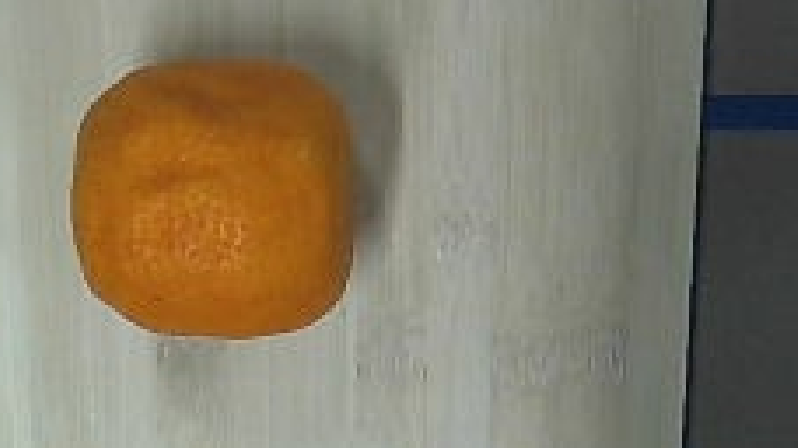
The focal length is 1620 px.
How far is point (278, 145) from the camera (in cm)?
39.0
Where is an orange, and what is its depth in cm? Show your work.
Pixel: (215, 194)
Opposite edges: (71, 199), (351, 199)
Span in pixels = 351 - 71 = 280 px
Real span ≈ 6.9 cm
Distance = focal length · real span / span in pixels = 1620 · 6.9 / 280 = 39.9 cm
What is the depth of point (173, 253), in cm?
39.3
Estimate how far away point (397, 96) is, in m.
0.445
